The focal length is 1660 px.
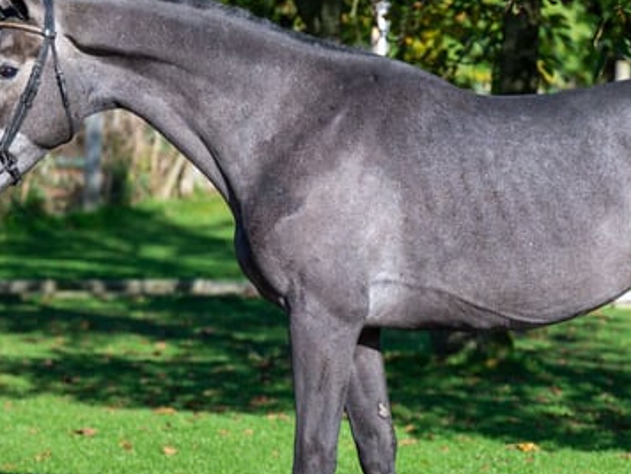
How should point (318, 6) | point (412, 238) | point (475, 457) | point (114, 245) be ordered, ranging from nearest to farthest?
point (412, 238) < point (475, 457) < point (318, 6) < point (114, 245)

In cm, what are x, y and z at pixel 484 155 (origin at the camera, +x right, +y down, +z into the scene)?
(68, -33, 663)

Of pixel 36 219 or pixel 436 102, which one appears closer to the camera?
pixel 436 102

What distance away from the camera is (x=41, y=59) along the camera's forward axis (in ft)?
21.8

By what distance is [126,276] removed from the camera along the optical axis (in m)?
21.2

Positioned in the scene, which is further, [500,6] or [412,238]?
[500,6]

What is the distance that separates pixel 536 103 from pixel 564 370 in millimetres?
7759

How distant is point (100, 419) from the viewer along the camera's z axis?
12.0 m

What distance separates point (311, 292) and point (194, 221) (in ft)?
73.4

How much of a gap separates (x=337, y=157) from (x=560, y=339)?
392 inches

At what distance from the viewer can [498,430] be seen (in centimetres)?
1155

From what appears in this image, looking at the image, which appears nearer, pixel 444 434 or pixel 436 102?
pixel 436 102

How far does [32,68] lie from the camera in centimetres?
666

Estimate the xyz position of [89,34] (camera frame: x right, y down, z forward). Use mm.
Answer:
(-898, -805, 6727)

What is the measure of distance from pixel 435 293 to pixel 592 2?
766cm

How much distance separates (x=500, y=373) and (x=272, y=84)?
7692 millimetres

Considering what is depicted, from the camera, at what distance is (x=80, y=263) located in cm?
2228

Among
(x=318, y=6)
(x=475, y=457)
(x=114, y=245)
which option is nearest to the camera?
(x=475, y=457)

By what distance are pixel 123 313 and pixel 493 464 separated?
8242 mm

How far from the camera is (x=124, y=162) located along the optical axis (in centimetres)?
2939

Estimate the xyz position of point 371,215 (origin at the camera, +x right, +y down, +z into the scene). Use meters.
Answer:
(0.22, -0.08, 6.55)

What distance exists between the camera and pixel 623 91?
6.68 metres

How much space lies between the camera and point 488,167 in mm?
6611
